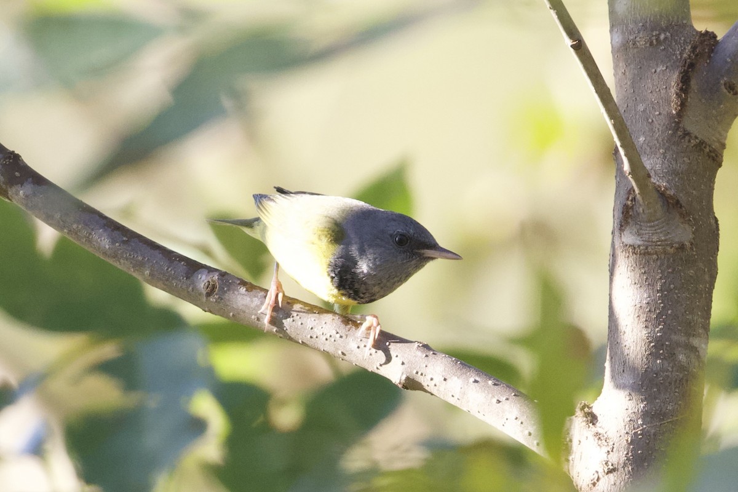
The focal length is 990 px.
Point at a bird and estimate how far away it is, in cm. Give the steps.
Location: (337, 250)
Endpoints: (211, 221), (459, 259)
Apparent size = sqrt((459 - 211)^2 + (259 - 221)^2) = 251 px
Physical size: about 10.5 cm
Depth = focal length * physical size / apparent size = 990 * 10.5 / 251 = 41.4 cm
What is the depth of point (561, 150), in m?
0.43
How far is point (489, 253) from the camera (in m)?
0.46
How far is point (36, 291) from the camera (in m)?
0.33
